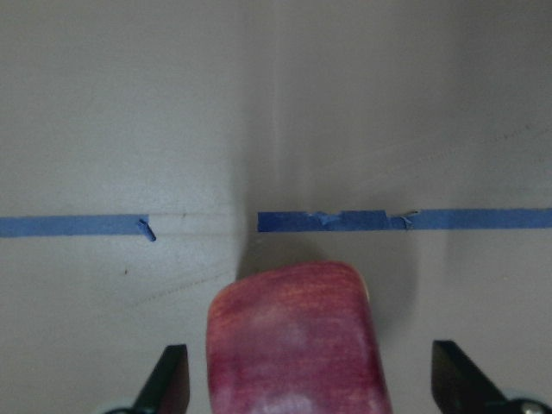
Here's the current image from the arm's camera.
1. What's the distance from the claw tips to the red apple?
Measured from the fingertips, the red apple is 3.1 centimetres away.
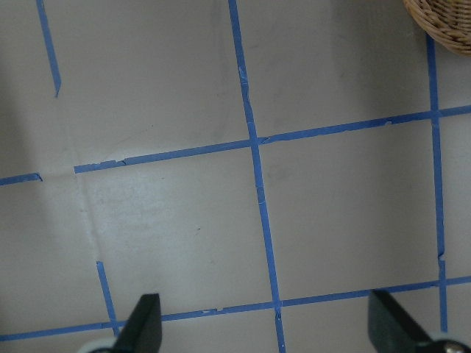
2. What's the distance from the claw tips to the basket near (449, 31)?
Measured from the fingertips, the basket is 35.1 centimetres away.
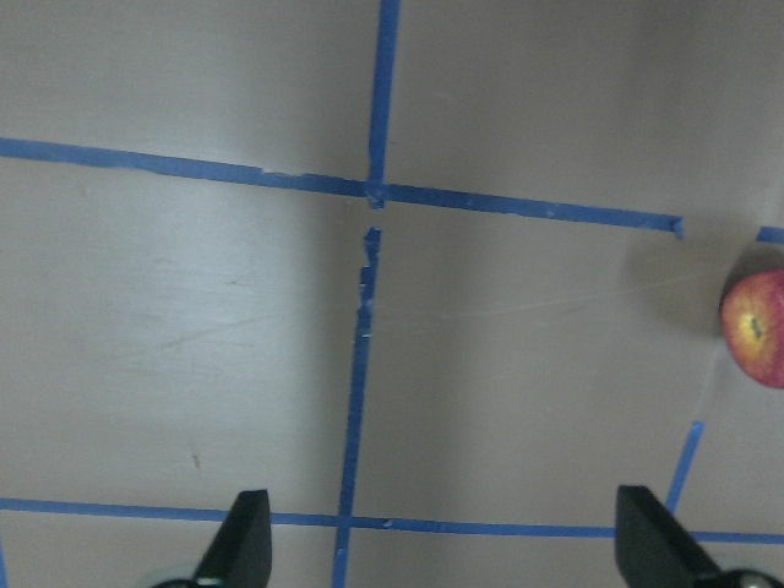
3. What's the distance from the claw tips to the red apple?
Measured from the fingertips, the red apple is 28.5 centimetres away.
